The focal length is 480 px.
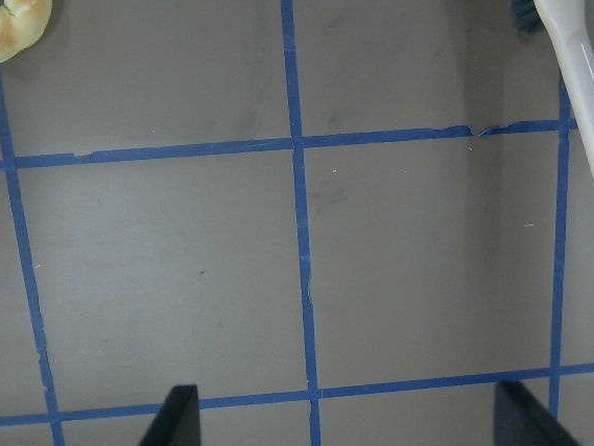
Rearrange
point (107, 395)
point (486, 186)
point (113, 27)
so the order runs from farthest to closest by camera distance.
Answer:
point (107, 395) > point (486, 186) > point (113, 27)

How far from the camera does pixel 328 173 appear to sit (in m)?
0.42

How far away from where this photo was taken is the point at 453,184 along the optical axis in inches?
16.88

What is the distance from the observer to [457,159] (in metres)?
0.42

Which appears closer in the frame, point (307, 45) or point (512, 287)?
point (307, 45)

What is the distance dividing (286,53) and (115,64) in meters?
0.14

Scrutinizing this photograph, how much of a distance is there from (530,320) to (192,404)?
1.343 ft

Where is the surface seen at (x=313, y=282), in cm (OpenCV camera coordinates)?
(1.5, 5.5, 44.5)

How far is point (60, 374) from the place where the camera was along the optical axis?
0.46 meters

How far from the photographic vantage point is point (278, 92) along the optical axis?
0.41m

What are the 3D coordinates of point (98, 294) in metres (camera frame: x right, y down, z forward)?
(-0.179, 0.064, 0.442)

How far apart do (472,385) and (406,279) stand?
0.13m

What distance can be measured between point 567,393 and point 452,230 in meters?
0.21

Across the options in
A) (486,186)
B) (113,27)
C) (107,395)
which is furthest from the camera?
(107,395)

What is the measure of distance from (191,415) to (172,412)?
1.0 centimetres

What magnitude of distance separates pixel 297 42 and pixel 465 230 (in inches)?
8.79

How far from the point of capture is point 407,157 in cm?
42.3

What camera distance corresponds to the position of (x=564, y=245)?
0.44m

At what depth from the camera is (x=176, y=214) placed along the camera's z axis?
0.43 meters

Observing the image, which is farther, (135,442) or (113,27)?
(135,442)

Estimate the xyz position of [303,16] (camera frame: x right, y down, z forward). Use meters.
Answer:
(0.005, -0.171, 0.397)

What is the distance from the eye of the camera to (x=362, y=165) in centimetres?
42.3
